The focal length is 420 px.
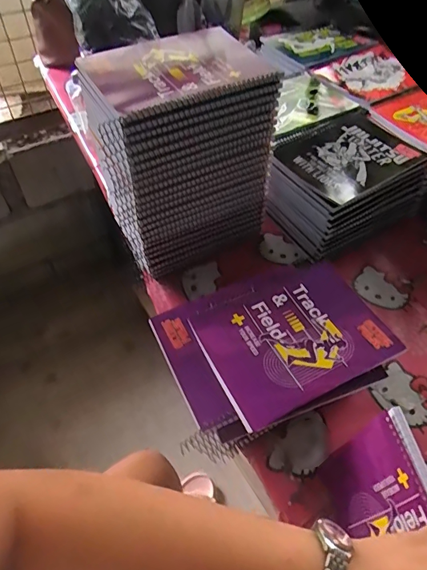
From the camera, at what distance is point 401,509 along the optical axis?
14.26 inches

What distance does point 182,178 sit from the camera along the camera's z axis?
517 mm

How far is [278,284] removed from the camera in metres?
0.524

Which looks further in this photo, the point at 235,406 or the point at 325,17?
the point at 325,17

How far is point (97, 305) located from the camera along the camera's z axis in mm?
1429

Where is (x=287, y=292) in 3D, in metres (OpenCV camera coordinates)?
(0.091, 0.009, 0.517)

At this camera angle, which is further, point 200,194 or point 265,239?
point 265,239

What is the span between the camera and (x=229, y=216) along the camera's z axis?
606mm

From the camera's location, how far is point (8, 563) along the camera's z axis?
235 mm

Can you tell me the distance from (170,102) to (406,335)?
427mm

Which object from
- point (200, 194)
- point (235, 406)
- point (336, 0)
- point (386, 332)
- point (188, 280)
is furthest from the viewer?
point (336, 0)

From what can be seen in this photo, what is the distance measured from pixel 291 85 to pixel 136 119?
45.0cm

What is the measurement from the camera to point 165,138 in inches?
18.42

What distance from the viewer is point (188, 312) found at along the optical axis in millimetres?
499

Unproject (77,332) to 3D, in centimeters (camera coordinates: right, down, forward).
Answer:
(-43.9, 15.4, 135.8)

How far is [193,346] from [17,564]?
26.8cm

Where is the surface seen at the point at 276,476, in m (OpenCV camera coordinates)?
(0.070, 0.214, 0.470)

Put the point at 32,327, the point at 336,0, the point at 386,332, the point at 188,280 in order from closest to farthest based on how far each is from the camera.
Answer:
the point at 386,332, the point at 188,280, the point at 336,0, the point at 32,327

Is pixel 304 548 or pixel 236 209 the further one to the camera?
pixel 236 209

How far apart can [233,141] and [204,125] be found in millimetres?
50

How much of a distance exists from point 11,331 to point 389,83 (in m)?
1.234

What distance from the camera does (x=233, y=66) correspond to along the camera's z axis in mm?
498

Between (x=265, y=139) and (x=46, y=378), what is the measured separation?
1.072m
